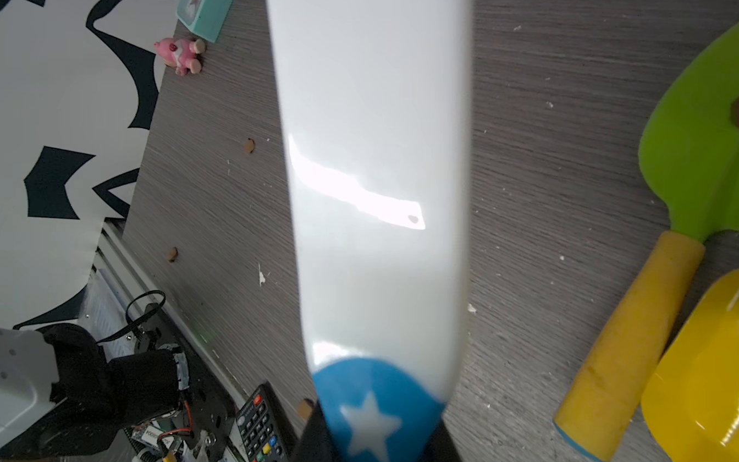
From the camera's viewpoint, the farther of the spot at pixel column 87, row 18 and the spot at pixel column 666, row 162 is the spot at pixel column 87, row 18.
From the camera's viewpoint, the farther of the spot at pixel column 49, row 301 and the spot at pixel column 636, row 208 is the spot at pixel column 49, row 301.
Between the spot at pixel column 631, row 411 and the spot at pixel column 546, row 308, the one lying at greater depth is the spot at pixel column 546, row 308.
Relative to the camera, the spot at pixel column 641, row 445 sits at a depth of 18.4 centimetres.
